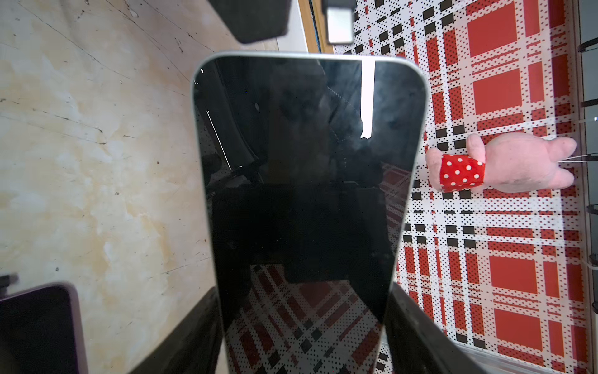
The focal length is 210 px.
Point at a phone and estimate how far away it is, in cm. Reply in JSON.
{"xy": [310, 125], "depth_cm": 7.0}
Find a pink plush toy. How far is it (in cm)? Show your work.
Location: (515, 164)
Opposite edges: (501, 135), (501, 191)
Apparent size = 191 − 135 = 56 px
Physical size ≈ 9.6 cm
Depth = focal length × physical size / apparent size = 210 × 9.6 / 56 = 36.0 cm
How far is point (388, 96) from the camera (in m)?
0.068
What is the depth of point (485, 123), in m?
0.449
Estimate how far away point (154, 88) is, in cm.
23.0
